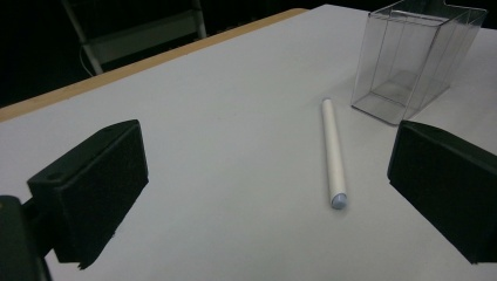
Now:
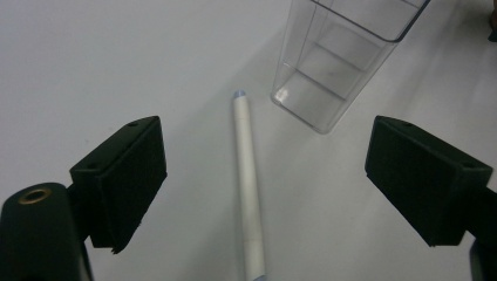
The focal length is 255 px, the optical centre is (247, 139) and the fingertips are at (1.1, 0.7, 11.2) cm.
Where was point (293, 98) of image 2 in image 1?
[369, 107]
